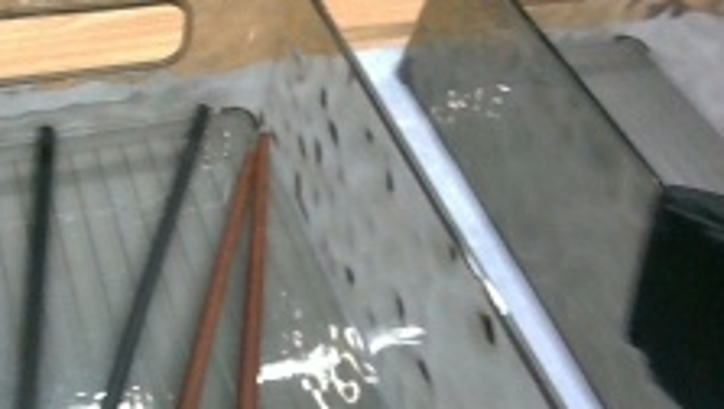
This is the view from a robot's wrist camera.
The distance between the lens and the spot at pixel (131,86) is 26.3 cm.
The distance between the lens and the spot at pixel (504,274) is 28.5 cm.
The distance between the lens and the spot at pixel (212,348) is 22.9 cm.
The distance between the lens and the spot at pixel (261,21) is 26.0 cm.
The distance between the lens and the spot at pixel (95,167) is 25.8 cm.
